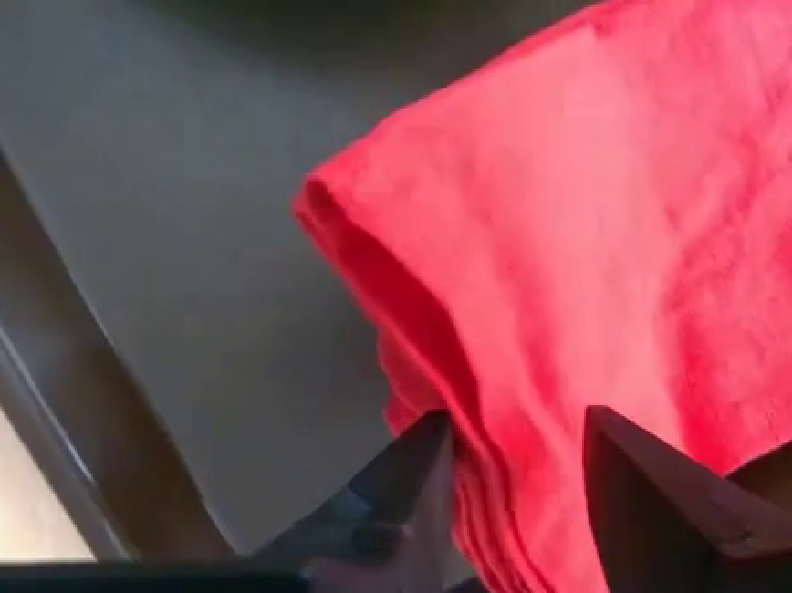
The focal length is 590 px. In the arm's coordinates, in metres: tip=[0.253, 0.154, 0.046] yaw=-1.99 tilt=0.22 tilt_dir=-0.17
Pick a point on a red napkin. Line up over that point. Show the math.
Red napkin: at (687, 238)
Where the gripper would land: (514, 429)
Error right in the image ~ 0.041 m
Error up in the image ~ 0.036 m
Image right, in the arm's axes = (cos(yaw), sin(yaw)) = (cos(-1.99), sin(-1.99)) = (-0.407, -0.913)
Image up, in the arm's axes = (-sin(yaw), cos(yaw)) = (0.913, -0.407)
Move = error right * image right + error up * image up = 0.041 * (-0.407, -0.913) + 0.036 * (0.913, -0.407) = (0.016, -0.052) m
New position = tip + move = (0.253, 0.154) + (0.016, -0.052) = (0.269, 0.102) m
Distance to move = sqrt(0.016**2 + (-0.052)**2) = 0.054 m
Lined up before moving (within 0.02 m)? 0.054 >= 0.02, so no
